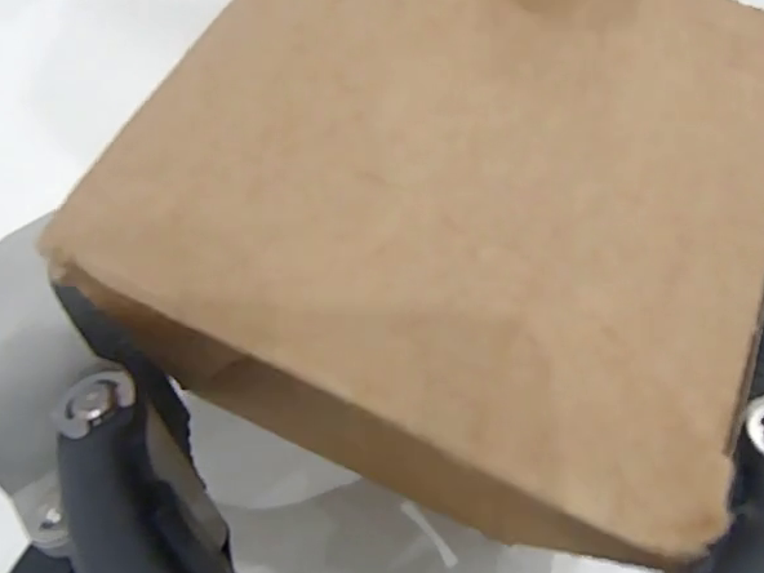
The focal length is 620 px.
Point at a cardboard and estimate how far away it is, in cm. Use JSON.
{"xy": [452, 208], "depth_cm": 7.9}
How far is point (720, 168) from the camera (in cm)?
9.3
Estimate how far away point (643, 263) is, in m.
0.084
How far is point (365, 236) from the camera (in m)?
0.076
